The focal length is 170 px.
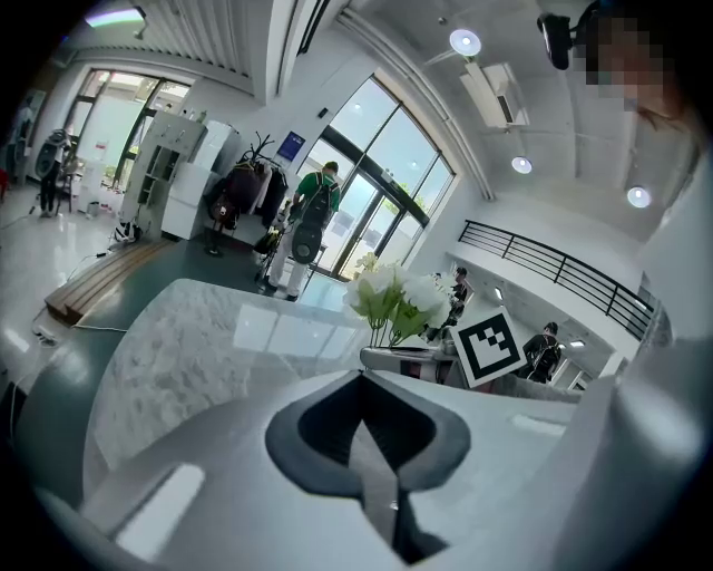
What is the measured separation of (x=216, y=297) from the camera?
36.1 cm

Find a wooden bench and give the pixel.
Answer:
(105, 279)

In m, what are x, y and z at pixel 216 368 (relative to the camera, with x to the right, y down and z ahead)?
(-0.240, 0.137, 0.220)

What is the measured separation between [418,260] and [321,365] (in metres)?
4.63

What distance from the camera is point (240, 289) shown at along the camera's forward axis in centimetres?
167.5

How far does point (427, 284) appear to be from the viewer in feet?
0.61

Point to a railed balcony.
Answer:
(557, 262)

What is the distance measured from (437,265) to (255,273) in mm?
4856

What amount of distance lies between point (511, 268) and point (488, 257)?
0.72 m

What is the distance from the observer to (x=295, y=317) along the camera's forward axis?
497 mm

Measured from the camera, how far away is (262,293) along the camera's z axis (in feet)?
6.14

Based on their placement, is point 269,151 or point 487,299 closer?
point 269,151

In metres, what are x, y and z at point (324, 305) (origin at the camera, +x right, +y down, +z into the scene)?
(-0.524, 0.264, 2.585)

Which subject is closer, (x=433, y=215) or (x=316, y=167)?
(x=316, y=167)

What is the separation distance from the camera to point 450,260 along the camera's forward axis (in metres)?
5.13

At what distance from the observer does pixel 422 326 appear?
19.9 cm

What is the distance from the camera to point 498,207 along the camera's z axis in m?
3.93

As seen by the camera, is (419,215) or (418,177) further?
(419,215)

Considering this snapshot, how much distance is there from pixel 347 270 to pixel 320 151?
8.698 ft

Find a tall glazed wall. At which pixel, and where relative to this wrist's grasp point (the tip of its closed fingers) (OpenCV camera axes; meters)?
[367,180], offset (0.180, -2.396, 3.170)
